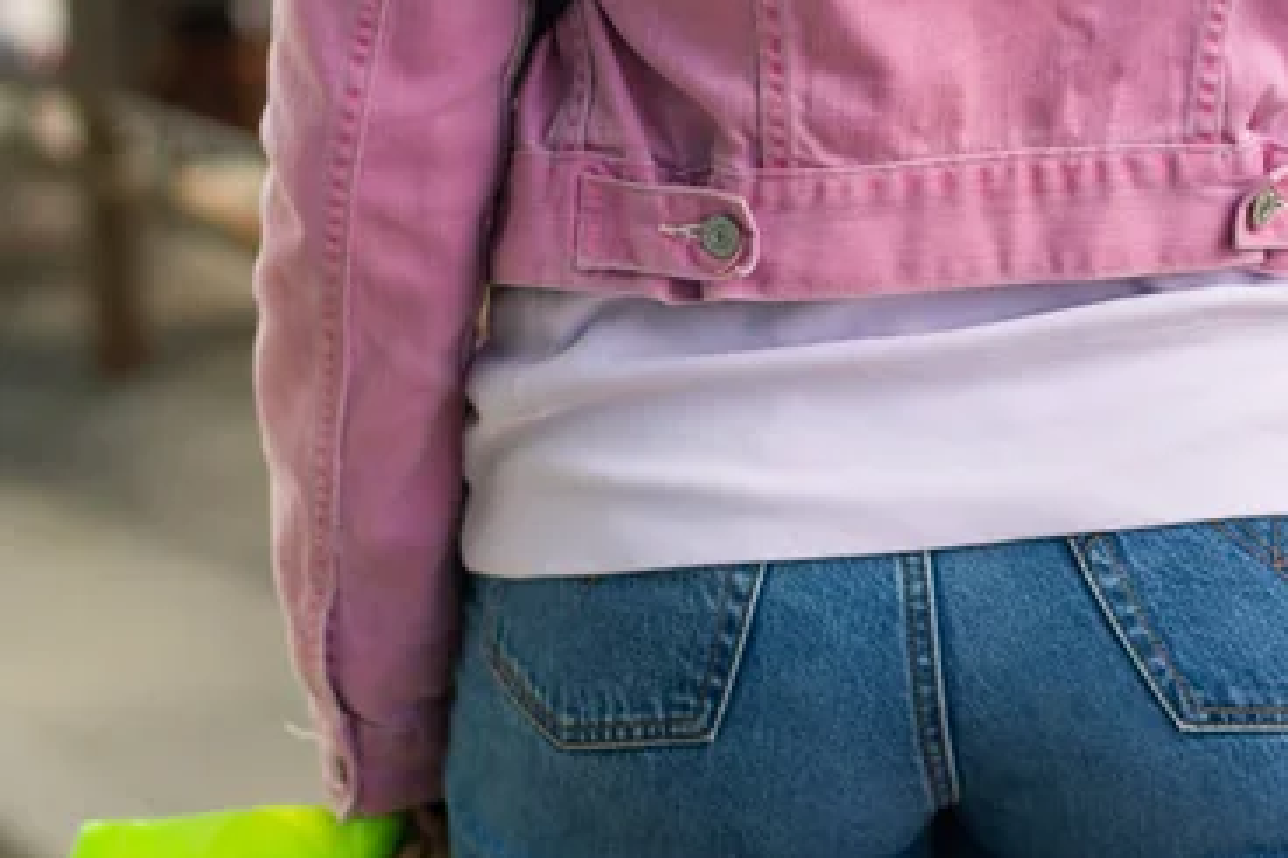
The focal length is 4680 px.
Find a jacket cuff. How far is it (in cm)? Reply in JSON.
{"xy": [383, 761], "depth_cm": 204.8}
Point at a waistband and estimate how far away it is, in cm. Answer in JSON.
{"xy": [953, 222], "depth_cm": 180.9}
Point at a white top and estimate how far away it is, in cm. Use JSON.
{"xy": [922, 421], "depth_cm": 179.6}
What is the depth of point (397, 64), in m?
1.827
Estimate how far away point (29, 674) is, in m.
4.267
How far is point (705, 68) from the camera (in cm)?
180.1
